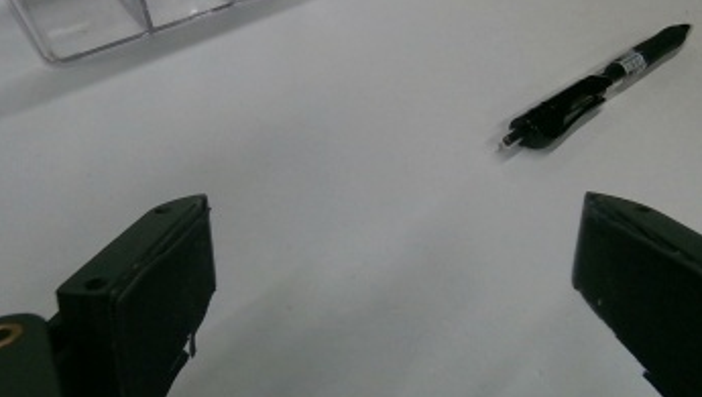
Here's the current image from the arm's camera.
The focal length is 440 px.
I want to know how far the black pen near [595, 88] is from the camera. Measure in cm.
18.4cm.

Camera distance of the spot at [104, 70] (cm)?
18.0cm.

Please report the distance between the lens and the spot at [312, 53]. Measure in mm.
197mm.

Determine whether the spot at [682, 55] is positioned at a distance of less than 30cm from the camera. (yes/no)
Yes.

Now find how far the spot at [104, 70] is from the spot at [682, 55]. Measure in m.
0.274m.

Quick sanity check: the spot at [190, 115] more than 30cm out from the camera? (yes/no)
No.

